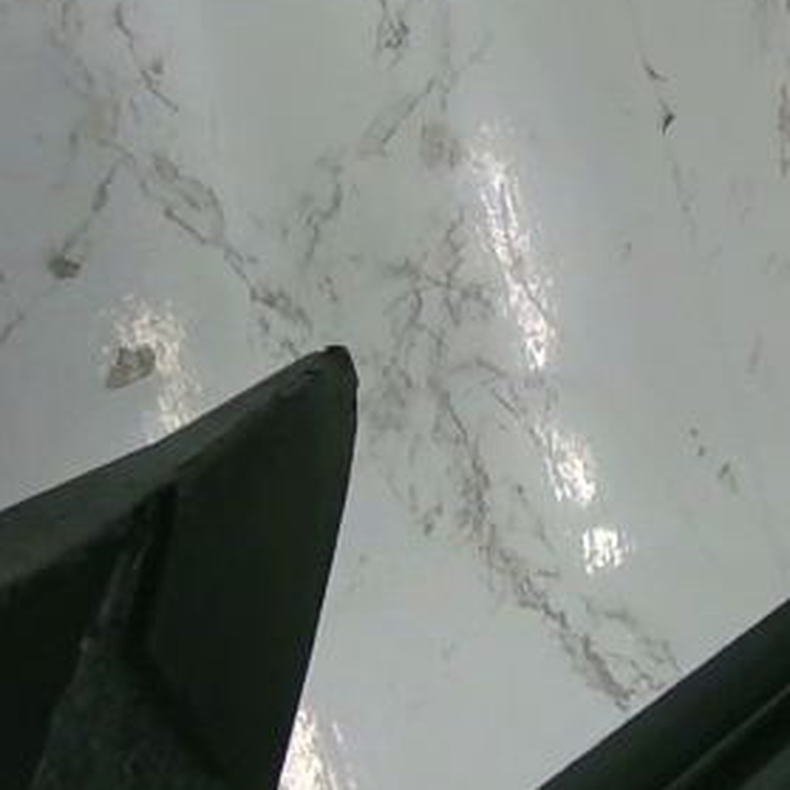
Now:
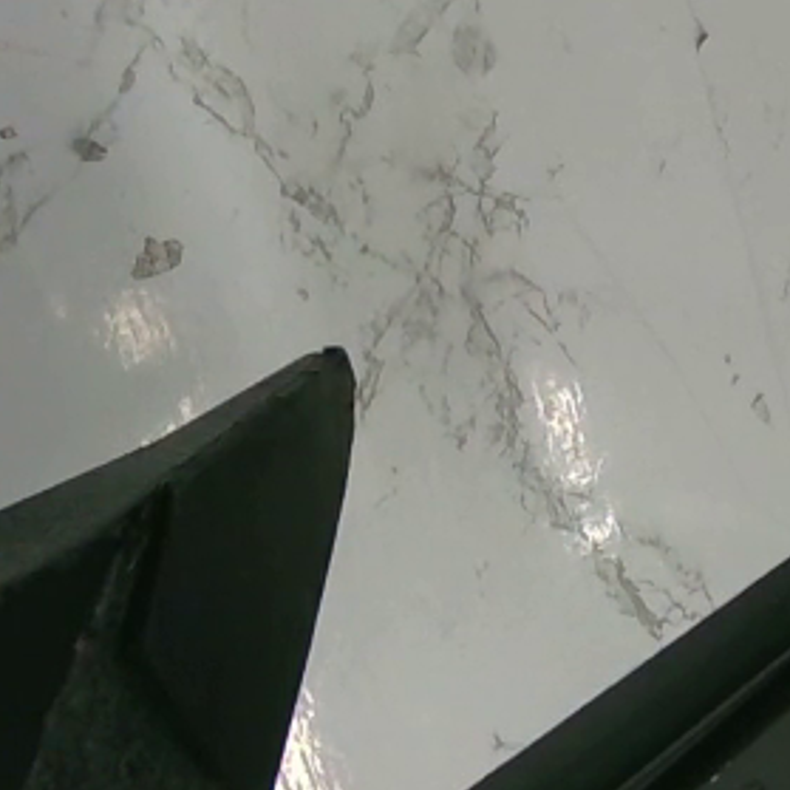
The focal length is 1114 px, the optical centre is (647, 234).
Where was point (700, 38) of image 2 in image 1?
[667, 119]
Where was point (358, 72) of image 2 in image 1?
[326, 175]
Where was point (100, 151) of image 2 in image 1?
[74, 268]
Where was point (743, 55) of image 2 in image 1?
[709, 133]
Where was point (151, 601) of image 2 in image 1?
on the gripper
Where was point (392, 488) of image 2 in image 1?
[360, 577]
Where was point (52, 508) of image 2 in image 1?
on the gripper
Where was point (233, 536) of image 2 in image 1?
on the gripper
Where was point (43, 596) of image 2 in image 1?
on the gripper
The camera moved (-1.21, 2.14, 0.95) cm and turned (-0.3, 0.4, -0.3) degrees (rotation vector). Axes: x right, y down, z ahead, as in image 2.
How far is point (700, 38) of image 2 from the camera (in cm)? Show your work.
In image 1: (667, 119)
Lens distortion: small
Corrected for the turn = (667, 119) rotated by (0.3, -0.4, 0.3) degrees = (660, 113)
Parallax in y = 113 - 38 = 75 px
Pixels from centre = 113 - 234 = -121 px
Depth = (focal length * move down - pixels from centre * move ahead) / parallax = (1114 * 2.14 - (-121) * 0.95) / 75 = (2383.96 - (-114.95)) / 75 = 2498.91 / 75 = 33.3 cm
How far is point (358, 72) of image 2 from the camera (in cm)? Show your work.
In image 1: (326, 175)
Lens distortion: small
Corrected for the turn = (326, 175) rotated by (0.3, -0.4, 0.3) degrees = (318, 167)
Parallax in y = 167 - 72 = 95 px
Pixels from centre = 167 - 234 = -67 px
Depth = (focal length * move down - pixels from centre * move ahead) / parallax = (1114 * 2.14 - (-67) * 0.95) / 95 = (2383.96 - (-63.65)) / 95 = 2447.61 / 95 = 25.8 cm
